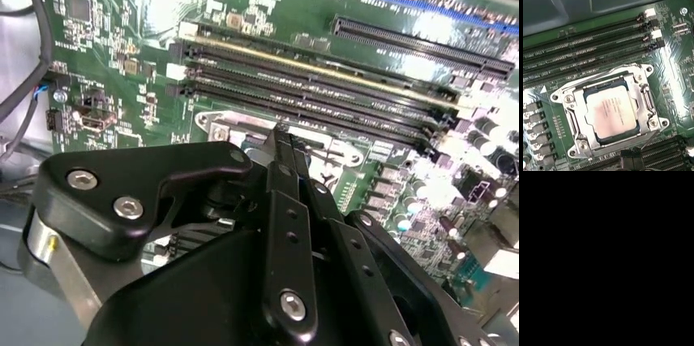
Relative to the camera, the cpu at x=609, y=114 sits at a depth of 18.8 cm.
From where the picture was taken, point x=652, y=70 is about 19.6 cm away.
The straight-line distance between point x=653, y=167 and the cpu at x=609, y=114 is 6.8 cm.
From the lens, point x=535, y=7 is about 14.7 cm away.
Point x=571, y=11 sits 16.8 cm from the camera.
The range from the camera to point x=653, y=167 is 19.3 cm.
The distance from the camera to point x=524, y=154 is 19.3 cm.
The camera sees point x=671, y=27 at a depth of 19.7 cm.
